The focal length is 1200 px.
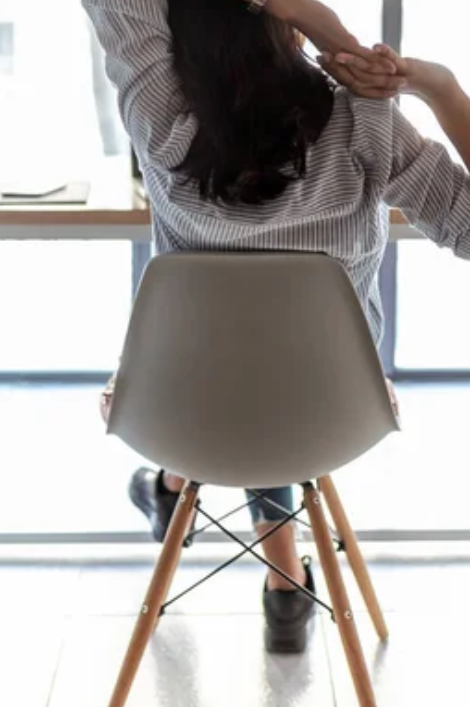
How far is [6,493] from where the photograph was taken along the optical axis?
9.66 ft

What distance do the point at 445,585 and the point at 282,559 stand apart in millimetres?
464

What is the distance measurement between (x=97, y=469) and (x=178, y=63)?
5.61 ft

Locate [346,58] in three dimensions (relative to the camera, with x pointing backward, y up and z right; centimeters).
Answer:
(-153, 38, 14)

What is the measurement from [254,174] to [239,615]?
3.42 ft

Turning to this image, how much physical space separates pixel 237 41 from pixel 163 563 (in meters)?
0.77

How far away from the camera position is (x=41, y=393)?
154 inches

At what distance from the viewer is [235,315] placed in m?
1.55

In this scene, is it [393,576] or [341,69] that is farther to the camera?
[393,576]

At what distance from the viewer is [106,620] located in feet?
7.49

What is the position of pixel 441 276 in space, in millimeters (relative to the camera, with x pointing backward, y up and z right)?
(-4241, 272, 730)

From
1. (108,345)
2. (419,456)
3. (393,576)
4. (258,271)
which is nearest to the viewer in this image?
(258,271)

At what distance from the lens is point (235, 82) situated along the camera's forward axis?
154 cm

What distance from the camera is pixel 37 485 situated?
3.00 meters

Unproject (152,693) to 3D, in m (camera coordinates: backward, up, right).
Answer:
(-2.03, -0.56, -0.14)

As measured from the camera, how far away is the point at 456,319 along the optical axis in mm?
4255

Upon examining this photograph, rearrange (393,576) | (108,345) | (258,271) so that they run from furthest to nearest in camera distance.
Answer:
(108,345), (393,576), (258,271)

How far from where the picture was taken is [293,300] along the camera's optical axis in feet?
5.05

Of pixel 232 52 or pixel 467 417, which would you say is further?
pixel 467 417

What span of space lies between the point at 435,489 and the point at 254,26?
5.49 ft

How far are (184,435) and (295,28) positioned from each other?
57 centimetres

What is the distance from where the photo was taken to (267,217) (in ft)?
5.18
